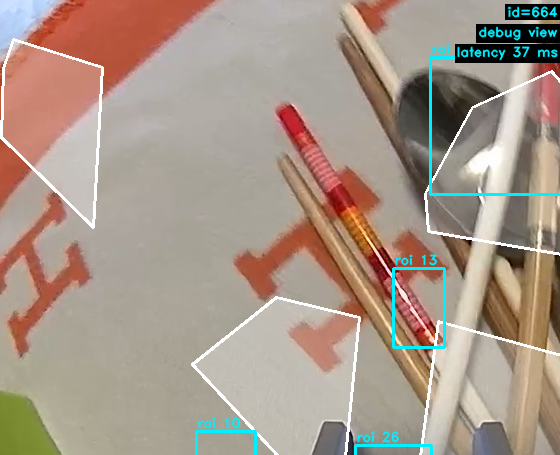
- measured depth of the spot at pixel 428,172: 13.3 cm
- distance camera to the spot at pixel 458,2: 17.0 cm
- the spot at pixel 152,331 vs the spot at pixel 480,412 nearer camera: the spot at pixel 480,412
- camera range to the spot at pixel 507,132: 13.0 cm
